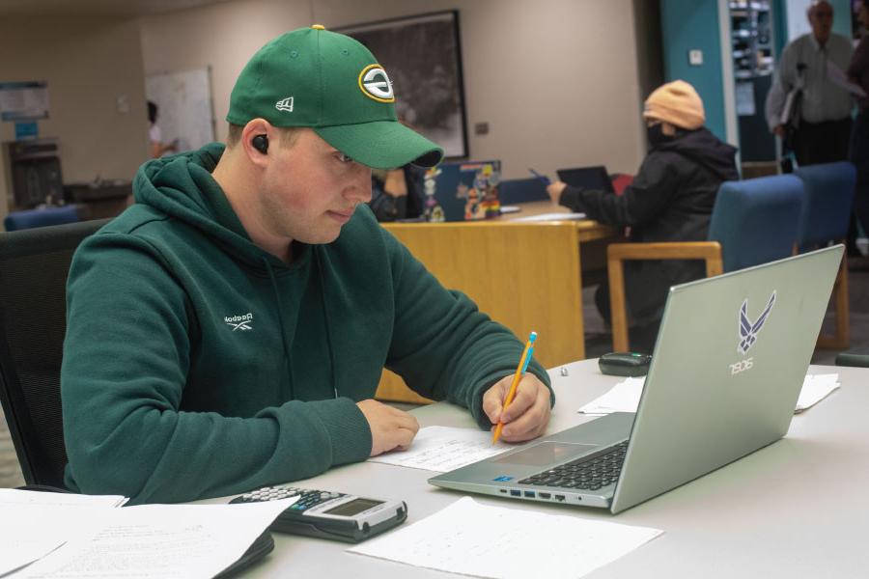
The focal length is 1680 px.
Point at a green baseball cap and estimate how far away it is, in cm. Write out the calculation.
Location: (328, 97)
Opposite edges: (251, 59), (442, 153)
Size in the image = sqrt((442 - 251)^2 + (153 - 59)^2) = 213 px
Actual size ≈ 23.8 cm
Depth = focal length * actual size / size in the image = 1680 * 23.8 / 213 = 187.7 cm
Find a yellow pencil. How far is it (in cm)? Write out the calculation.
Location: (516, 382)
Opposite edges: (492, 443), (535, 332)
Size in the image = sqrt((535 - 492)^2 + (443 - 332)^2) = 119 px
Actual size ≈ 13.6 cm
Depth = focal length * actual size / size in the image = 1680 * 13.6 / 119 = 192.0 cm
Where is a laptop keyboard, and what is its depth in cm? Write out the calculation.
Location: (584, 471)
Opposite edges: (519, 483), (624, 460)
Size in the image = sqrt((624 - 519)^2 + (483 - 460)^2) = 107 px
Actual size ≈ 10.5 cm
Depth = focal length * actual size / size in the image = 1680 * 10.5 / 107 = 164.9 cm
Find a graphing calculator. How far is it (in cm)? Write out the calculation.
Location: (330, 512)
Opposite edges: (230, 501), (404, 520)
Size in the image = sqrt((404 - 230)^2 + (520 - 501)^2) = 175 px
Actual size ≈ 16.4 cm
Depth = focal length * actual size / size in the image = 1680 * 16.4 / 175 = 157.4 cm
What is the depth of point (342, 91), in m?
1.866
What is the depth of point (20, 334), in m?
2.014
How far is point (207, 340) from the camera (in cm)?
185.9
